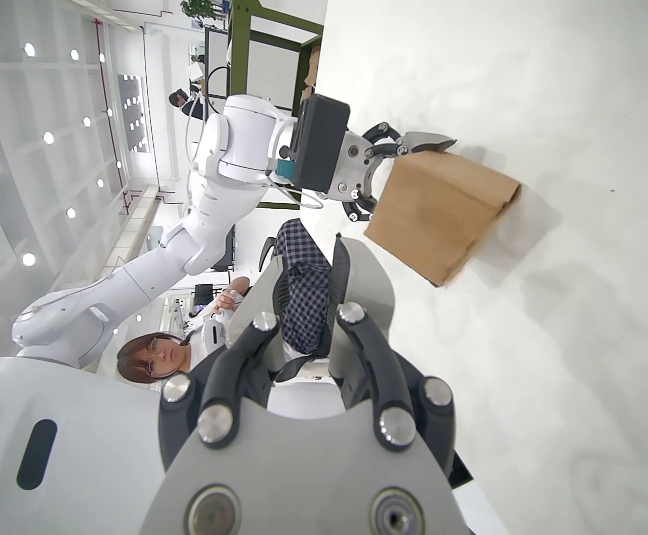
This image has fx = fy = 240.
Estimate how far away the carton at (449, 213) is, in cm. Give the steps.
Real size ≈ 8.2 cm
Edge pixels: (391, 172), (483, 238)
Apparent size = √((483 - 391)² + (238 - 172)²) = 113 px
Depth = focal length · real size / apparent size = 240 · 8.2 / 113 = 17.4 cm
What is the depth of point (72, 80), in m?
4.093
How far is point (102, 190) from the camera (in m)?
5.066
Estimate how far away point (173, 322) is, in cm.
465.3
